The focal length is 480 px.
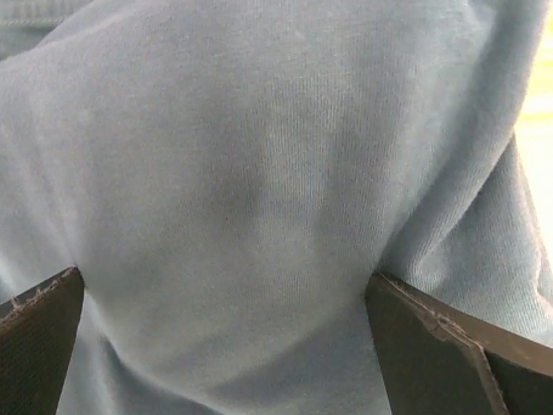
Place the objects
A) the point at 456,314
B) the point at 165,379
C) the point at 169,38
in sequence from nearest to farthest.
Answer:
the point at 456,314
the point at 169,38
the point at 165,379

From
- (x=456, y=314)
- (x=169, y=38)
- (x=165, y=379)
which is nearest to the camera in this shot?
(x=456, y=314)

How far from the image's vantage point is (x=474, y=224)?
133 mm

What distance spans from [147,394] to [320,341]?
60 mm

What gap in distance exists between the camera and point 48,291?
117 millimetres

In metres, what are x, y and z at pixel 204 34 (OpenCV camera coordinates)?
(-0.019, -0.046, 0.126)

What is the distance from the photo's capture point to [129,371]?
152mm

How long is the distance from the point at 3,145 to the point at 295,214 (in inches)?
3.55

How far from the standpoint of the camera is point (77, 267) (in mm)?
142

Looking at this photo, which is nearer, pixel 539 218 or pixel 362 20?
pixel 362 20

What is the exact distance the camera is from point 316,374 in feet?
0.475

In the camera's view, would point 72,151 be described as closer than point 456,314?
No

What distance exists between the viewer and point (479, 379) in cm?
8.5

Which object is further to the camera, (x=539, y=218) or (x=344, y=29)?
(x=539, y=218)

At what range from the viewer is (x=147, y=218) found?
13.4 cm

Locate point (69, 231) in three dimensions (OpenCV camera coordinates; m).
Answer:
(-0.062, 0.007, 0.139)

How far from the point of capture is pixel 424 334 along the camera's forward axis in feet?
0.353

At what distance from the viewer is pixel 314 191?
130 millimetres

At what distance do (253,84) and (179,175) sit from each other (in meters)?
0.032

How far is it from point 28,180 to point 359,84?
0.100 meters

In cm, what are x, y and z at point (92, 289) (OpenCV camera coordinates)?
(-5.7, 2.5, 14.3)

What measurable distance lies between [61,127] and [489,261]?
12.4cm

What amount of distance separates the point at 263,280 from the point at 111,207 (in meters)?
0.048
